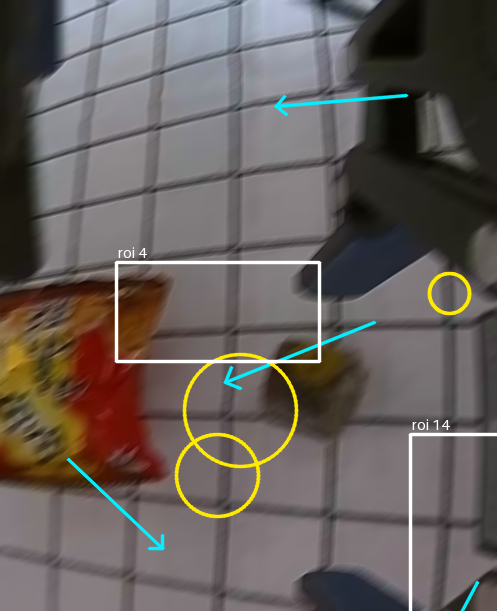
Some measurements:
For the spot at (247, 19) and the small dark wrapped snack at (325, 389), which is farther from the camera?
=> The spot at (247, 19)
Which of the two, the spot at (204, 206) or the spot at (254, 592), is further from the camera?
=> The spot at (204, 206)
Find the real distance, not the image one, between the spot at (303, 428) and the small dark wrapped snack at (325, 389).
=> Approximately 1.9 cm
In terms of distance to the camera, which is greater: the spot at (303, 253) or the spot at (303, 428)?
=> The spot at (303, 253)
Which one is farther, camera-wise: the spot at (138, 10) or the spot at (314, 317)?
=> The spot at (138, 10)
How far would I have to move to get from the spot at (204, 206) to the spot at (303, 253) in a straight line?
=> Approximately 5.8 cm
